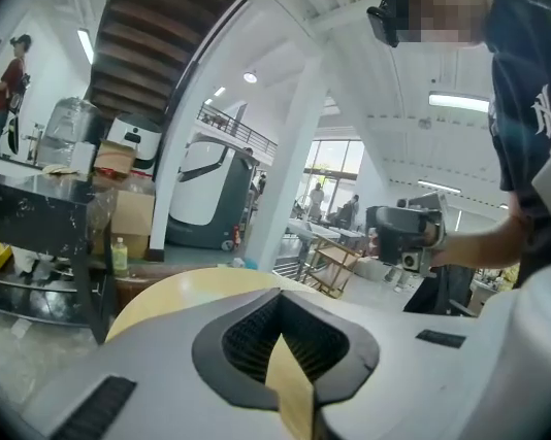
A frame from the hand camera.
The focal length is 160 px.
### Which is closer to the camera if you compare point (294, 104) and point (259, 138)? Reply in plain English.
Point (294, 104) is nearer the lens.

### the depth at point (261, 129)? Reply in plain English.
Maybe 6.75 metres.

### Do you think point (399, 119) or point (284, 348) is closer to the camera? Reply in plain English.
Point (284, 348) is nearer.

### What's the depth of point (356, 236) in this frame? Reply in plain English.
Approximately 2.55 metres.

